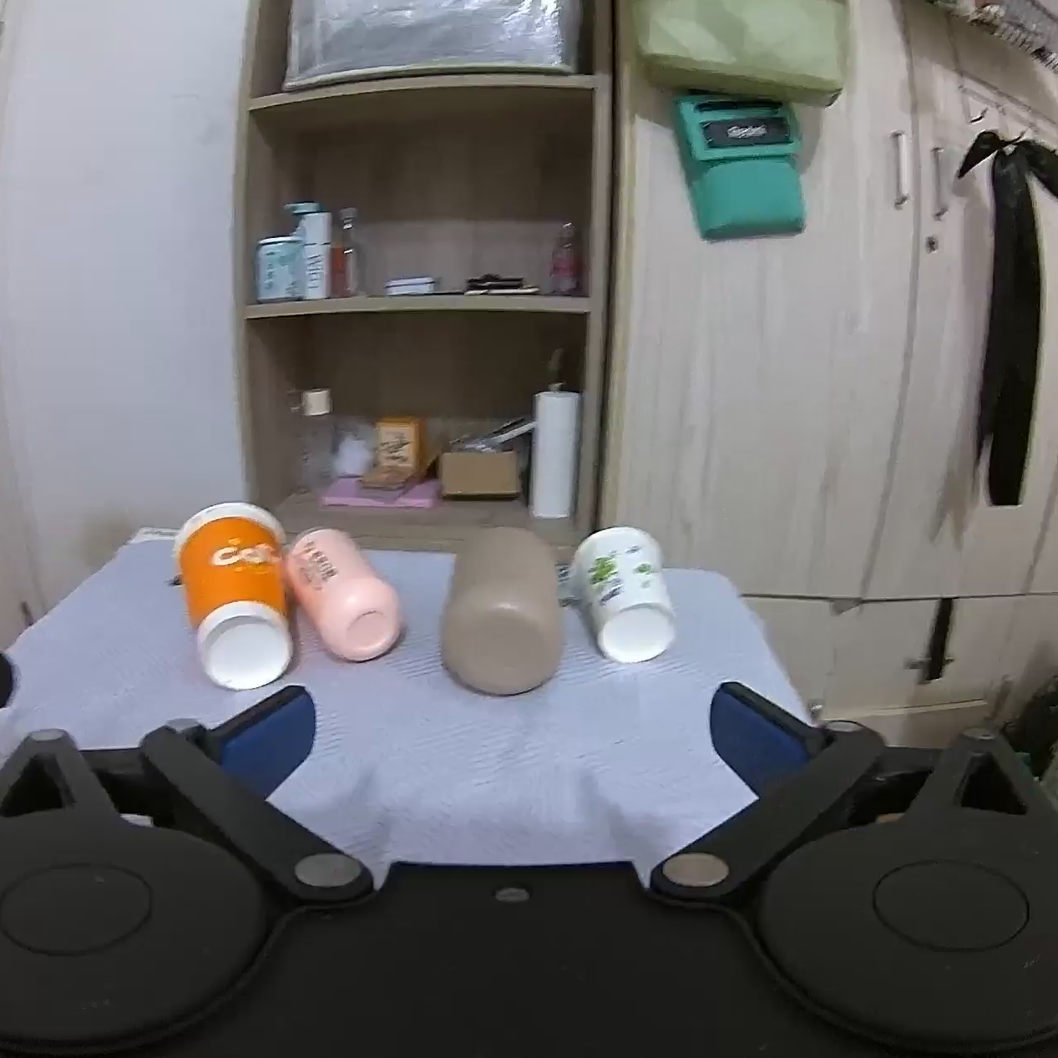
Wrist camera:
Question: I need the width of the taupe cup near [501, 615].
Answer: around 0.068 meters

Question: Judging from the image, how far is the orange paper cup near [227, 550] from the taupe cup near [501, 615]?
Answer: around 0.198 meters

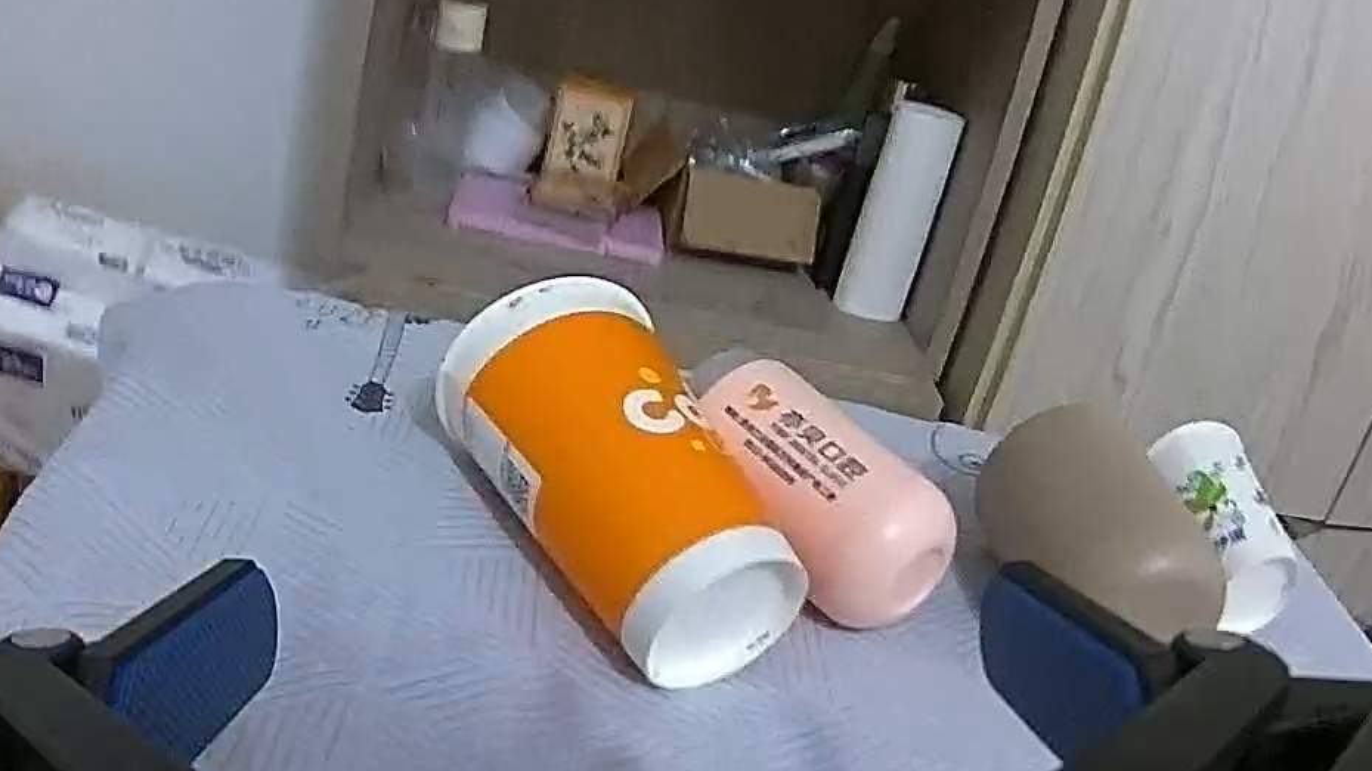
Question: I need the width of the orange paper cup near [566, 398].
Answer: around 0.066 meters

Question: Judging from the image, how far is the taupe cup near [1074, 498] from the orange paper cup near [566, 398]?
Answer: around 0.194 meters

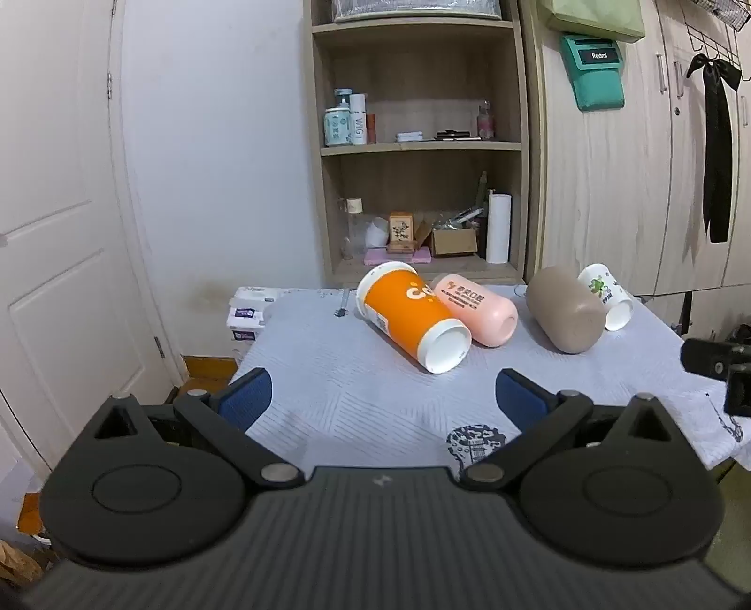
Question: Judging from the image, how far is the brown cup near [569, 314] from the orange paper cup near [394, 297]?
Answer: around 0.198 meters

